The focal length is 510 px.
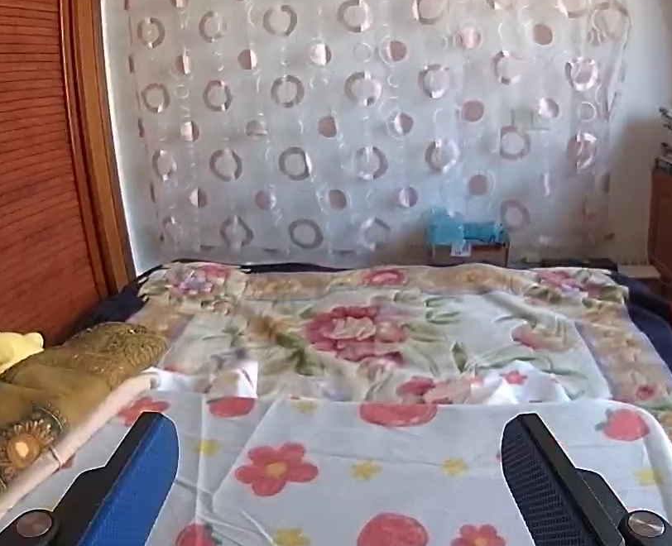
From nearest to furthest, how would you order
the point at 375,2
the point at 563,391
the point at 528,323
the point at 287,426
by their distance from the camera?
the point at 287,426 → the point at 563,391 → the point at 528,323 → the point at 375,2

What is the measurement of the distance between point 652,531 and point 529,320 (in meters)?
1.142

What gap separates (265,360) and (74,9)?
1.094m

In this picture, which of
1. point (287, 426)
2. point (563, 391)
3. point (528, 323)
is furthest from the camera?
point (528, 323)

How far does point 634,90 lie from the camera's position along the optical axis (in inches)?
68.63

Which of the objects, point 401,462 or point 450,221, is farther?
point 450,221

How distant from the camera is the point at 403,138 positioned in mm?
1995

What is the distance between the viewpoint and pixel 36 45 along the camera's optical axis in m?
1.060

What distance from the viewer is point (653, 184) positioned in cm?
183.6

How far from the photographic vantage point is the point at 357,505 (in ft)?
1.151

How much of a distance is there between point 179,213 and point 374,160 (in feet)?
2.989

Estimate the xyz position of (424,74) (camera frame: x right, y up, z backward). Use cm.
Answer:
(33.9, 77.5, -189.6)

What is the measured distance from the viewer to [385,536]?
321 mm

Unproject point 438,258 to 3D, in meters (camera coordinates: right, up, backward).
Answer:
(0.377, 0.054, -1.895)

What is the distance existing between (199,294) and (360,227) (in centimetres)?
91.7

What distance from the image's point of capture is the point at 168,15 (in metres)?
1.979

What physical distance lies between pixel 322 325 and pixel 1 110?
0.921m

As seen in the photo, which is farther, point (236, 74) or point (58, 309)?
point (236, 74)

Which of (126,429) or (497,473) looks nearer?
(497,473)

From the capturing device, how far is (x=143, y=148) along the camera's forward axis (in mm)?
2203

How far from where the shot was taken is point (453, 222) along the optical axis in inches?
78.25

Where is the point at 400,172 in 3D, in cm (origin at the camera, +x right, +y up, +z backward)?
(25.8, 40.2, -204.1)

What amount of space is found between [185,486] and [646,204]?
6.948 feet
